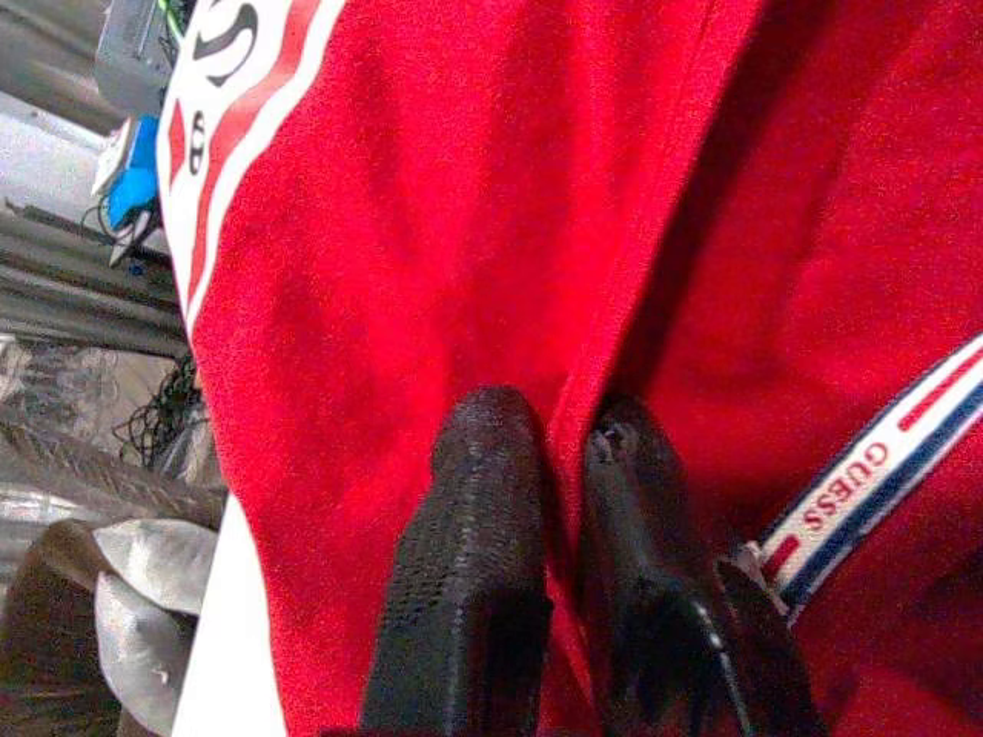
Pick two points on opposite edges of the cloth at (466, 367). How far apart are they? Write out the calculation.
Actual size ≈ 12.6 cm
Edges: (200, 367), (928, 367)
Size in pixels = 928 − 200 = 728 px
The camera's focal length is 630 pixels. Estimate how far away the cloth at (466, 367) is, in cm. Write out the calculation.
Depth = focal length × actual size ÷ size in pixels = 630 × 12.6 ÷ 728 = 10.9 cm
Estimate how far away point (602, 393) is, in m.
0.08
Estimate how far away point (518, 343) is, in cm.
11.2
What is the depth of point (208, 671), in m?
0.41
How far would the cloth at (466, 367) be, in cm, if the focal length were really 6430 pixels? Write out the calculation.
Depth = focal length × actual size ÷ size in pixels = 6430 × 12.6 ÷ 728 = 111.3 cm
